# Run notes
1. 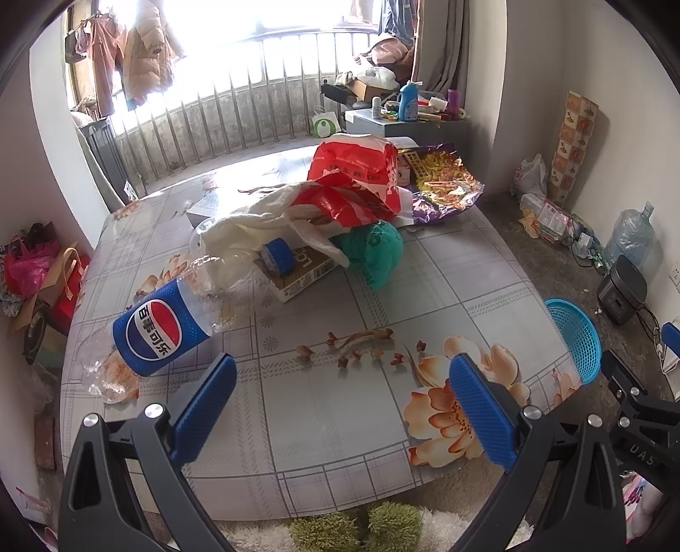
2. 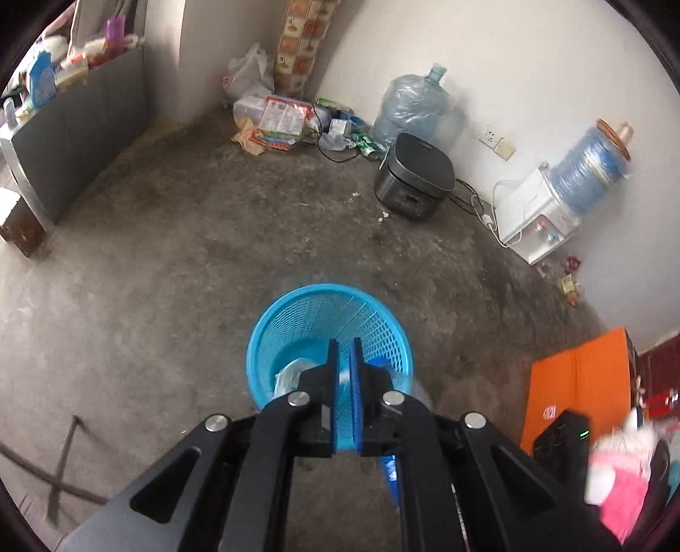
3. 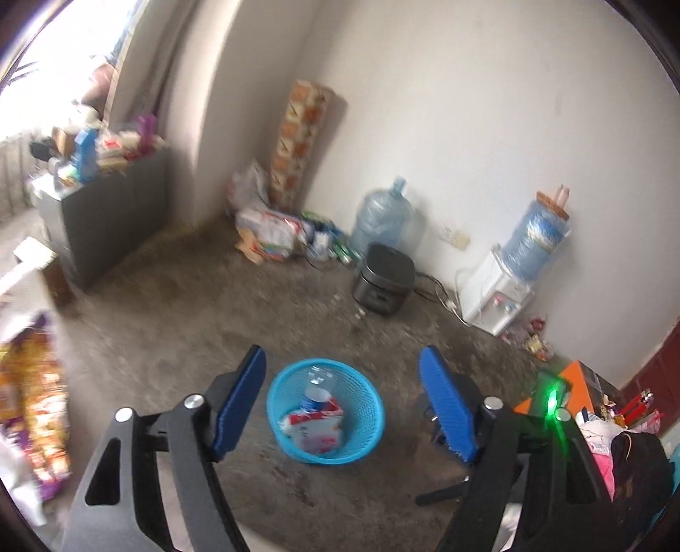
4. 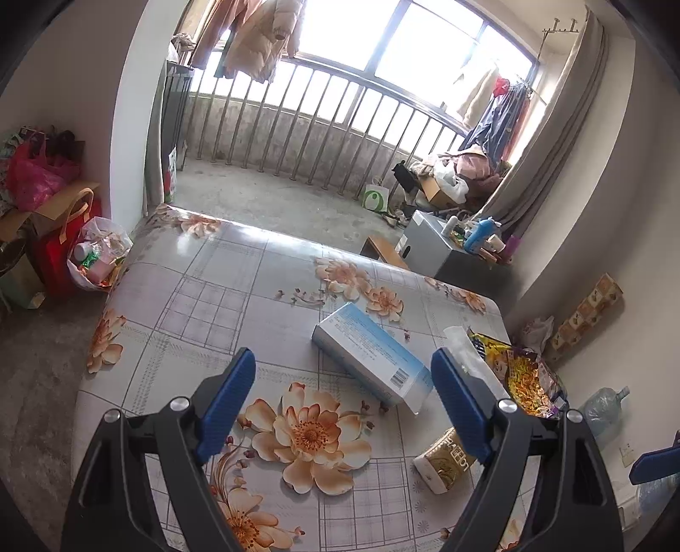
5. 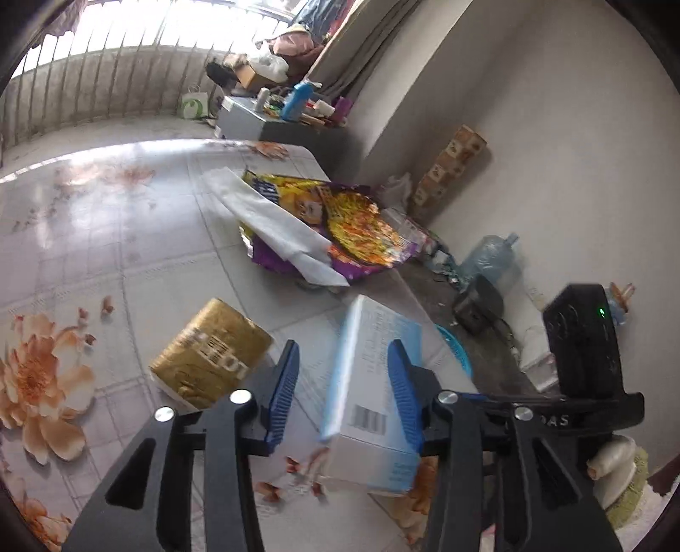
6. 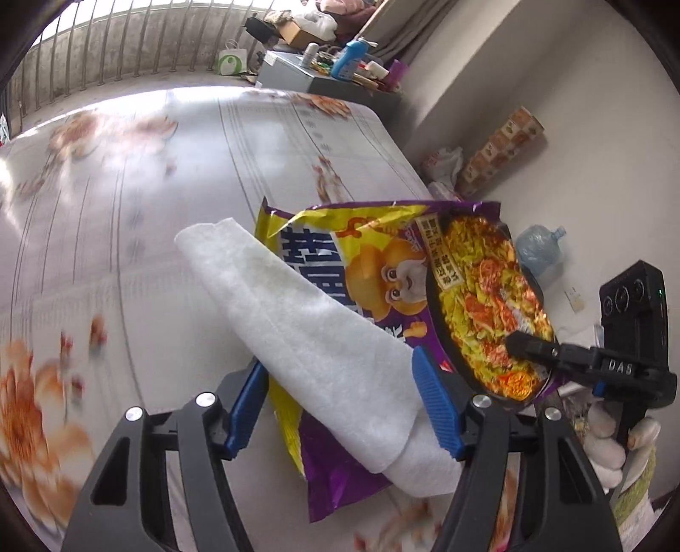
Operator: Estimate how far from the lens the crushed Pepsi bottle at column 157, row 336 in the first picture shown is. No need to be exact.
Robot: 0.17 m
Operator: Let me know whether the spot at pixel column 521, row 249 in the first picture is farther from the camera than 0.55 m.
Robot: yes
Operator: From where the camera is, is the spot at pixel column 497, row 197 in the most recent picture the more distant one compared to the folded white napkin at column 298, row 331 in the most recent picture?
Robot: yes
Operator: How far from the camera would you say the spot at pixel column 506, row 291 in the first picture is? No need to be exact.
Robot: 0.25 m
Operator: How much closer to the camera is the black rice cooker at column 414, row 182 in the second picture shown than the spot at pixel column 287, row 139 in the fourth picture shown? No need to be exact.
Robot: 1.17 m
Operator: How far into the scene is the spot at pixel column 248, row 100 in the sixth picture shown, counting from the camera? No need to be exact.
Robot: 0.25 m
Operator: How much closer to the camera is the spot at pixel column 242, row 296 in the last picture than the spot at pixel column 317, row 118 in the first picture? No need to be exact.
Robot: 1.86 m
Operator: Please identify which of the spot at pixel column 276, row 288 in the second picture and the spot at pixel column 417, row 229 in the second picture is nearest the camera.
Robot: the spot at pixel column 276, row 288 in the second picture
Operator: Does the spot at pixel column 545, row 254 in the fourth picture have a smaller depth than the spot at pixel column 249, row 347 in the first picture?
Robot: no
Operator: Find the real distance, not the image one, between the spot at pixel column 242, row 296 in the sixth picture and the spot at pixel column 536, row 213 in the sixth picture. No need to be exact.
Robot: 1.74 m
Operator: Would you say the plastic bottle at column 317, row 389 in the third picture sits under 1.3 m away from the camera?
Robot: yes
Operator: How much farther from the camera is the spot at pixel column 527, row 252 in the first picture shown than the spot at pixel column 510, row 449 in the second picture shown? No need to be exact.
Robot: 0.91 m
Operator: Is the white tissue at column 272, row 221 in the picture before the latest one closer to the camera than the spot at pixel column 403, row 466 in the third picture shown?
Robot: yes
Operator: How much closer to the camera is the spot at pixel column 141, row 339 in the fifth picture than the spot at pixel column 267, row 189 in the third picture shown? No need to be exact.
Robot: 1.20 m
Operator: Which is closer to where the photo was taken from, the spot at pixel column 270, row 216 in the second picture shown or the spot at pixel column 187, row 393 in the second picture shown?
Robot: the spot at pixel column 187, row 393 in the second picture shown
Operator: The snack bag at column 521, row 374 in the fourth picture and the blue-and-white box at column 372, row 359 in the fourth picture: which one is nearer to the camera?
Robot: the blue-and-white box
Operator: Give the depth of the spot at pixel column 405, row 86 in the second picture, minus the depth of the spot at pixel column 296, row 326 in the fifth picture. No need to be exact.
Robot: 0.50 m
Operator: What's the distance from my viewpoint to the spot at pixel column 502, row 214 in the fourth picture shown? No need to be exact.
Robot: 1.33 m
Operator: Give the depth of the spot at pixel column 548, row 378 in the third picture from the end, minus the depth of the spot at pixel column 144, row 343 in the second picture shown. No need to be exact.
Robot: 0.65 m
